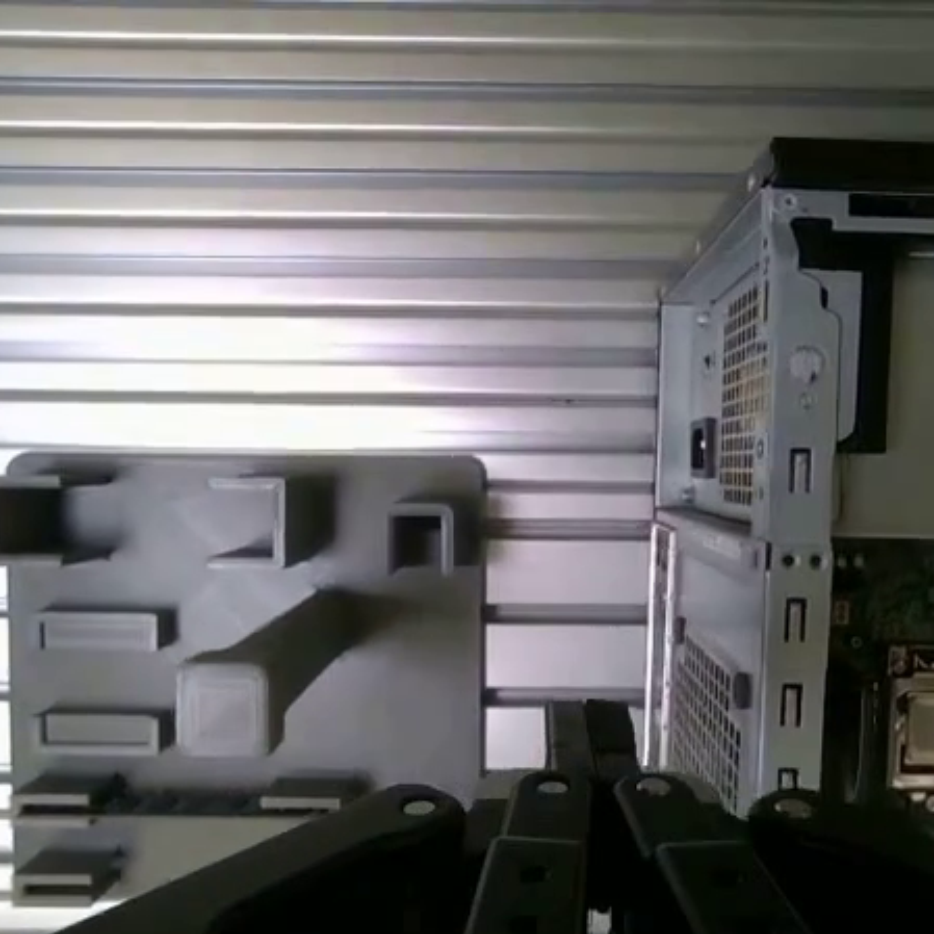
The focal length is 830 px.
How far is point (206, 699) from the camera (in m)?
0.236
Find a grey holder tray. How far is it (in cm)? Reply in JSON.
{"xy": [342, 654], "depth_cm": 37.5}
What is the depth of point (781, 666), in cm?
21.0
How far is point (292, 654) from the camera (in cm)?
28.3
